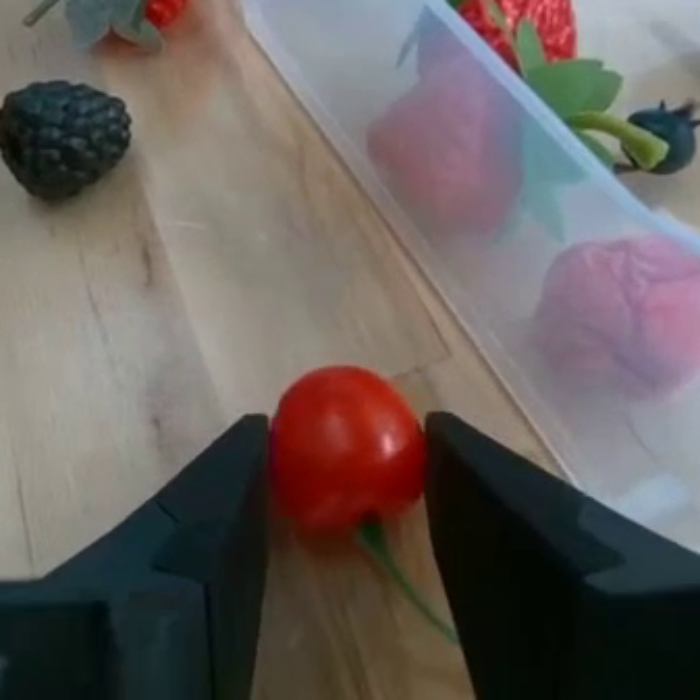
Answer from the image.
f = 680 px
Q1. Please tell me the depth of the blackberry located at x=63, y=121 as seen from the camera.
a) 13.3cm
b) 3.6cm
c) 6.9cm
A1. a

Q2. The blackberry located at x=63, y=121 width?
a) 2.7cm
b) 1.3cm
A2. a

